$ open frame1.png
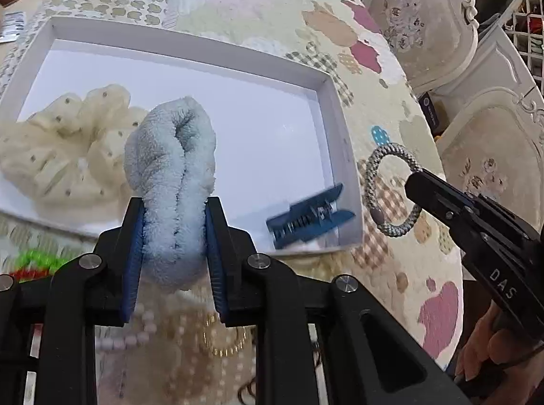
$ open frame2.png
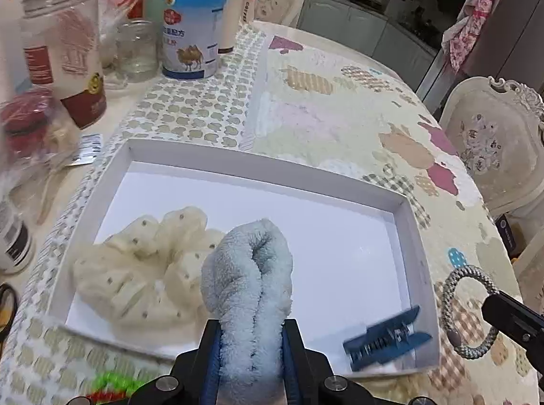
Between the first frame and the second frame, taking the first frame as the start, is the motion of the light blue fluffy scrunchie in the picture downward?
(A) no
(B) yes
(B) yes
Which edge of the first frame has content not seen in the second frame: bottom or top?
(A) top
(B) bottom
(B) bottom
